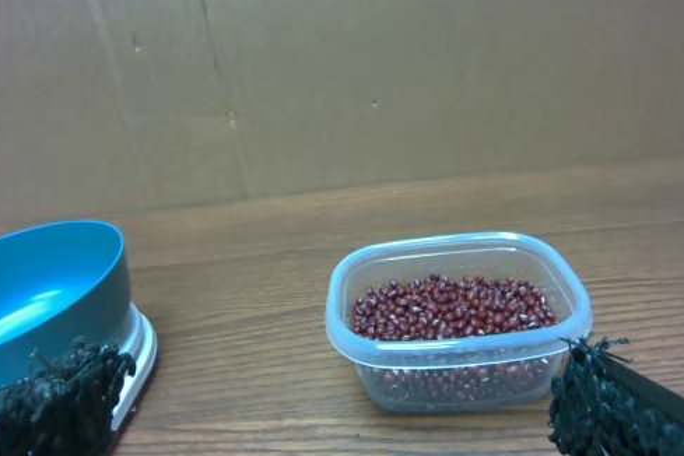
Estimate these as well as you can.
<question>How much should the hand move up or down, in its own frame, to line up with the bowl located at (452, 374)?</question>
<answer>Down by 12.3 centimetres.</answer>
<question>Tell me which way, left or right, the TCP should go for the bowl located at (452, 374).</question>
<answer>Right.</answer>
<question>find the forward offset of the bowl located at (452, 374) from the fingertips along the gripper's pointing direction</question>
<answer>12.0 centimetres.</answer>
